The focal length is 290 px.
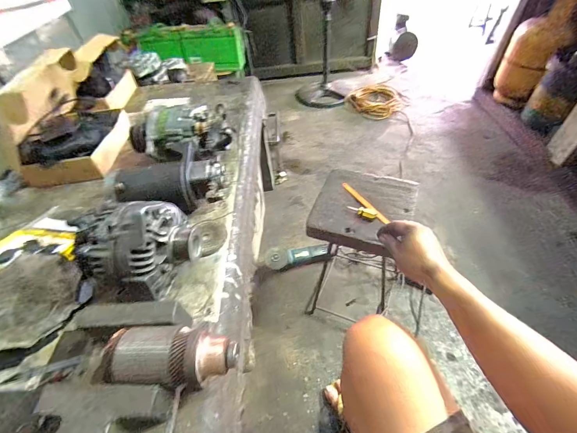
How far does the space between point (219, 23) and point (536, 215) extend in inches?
71.66

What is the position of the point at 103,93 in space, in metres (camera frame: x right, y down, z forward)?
(-0.637, -0.424, 0.985)

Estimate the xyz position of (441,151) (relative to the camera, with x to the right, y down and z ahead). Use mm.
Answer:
(848, -358, 1584)

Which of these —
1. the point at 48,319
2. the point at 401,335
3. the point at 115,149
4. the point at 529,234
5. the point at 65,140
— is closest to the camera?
the point at 401,335

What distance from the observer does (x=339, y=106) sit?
2095 millimetres

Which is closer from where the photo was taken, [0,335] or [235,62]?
[0,335]

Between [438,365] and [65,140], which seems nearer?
[65,140]

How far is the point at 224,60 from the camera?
64.28 inches

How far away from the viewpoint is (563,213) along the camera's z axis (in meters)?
1.31

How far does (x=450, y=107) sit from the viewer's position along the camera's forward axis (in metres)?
1.99

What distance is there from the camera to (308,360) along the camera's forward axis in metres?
0.94

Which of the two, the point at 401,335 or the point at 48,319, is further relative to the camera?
the point at 48,319

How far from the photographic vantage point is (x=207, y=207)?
66.7 cm

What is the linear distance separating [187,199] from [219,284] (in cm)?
20.1

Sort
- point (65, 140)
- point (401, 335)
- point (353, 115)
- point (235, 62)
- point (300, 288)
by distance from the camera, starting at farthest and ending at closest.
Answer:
point (353, 115) → point (235, 62) → point (300, 288) → point (65, 140) → point (401, 335)

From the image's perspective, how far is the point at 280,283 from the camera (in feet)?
3.68

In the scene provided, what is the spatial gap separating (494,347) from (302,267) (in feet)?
2.64

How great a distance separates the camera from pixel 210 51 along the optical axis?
5.223 feet

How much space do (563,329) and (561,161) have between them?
89.9 cm

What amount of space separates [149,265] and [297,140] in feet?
4.83

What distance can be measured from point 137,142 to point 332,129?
1473 mm

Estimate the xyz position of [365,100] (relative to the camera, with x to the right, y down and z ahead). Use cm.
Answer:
(54.9, -82.5, 203.9)

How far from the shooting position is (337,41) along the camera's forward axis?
212.2 centimetres
